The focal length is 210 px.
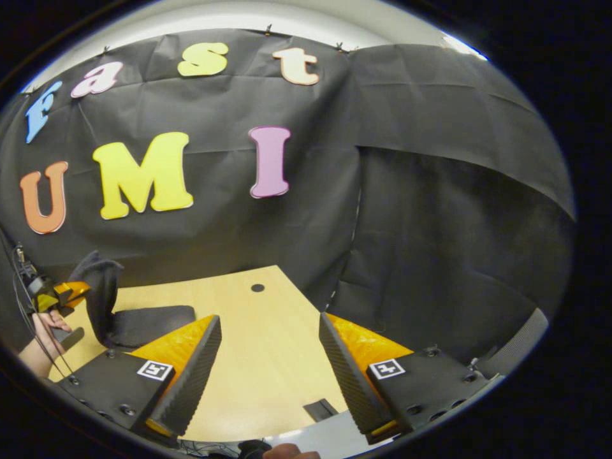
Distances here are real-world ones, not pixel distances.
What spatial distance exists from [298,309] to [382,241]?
1.773 feet

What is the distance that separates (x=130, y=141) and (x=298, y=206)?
727 mm

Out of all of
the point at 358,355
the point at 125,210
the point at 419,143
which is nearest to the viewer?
the point at 358,355

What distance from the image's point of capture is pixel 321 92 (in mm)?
722

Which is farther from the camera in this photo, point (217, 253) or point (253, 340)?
point (217, 253)

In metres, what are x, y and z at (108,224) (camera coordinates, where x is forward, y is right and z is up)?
(0.459, -0.677, 0.030)

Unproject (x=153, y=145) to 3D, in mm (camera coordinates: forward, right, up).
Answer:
(479, -486, 328)

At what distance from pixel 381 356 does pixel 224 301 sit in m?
0.672

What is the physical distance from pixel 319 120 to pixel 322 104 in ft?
0.300

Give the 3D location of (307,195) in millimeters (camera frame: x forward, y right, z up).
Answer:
(866, 10, 166)

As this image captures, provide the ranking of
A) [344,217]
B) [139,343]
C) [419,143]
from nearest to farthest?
[139,343], [419,143], [344,217]

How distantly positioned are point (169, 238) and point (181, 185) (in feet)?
0.718

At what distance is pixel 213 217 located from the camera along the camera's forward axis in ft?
2.211

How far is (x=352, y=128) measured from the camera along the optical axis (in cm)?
83.8

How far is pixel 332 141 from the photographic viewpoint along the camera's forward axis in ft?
2.742

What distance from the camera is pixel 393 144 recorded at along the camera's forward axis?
0.733 m

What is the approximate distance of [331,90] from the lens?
0.743 m

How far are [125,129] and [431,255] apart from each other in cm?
129.5

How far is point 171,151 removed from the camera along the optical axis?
52.2 centimetres

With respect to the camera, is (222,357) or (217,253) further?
(217,253)

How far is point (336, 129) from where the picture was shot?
32.48 inches

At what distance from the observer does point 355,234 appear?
40.15 inches

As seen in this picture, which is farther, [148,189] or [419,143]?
[419,143]
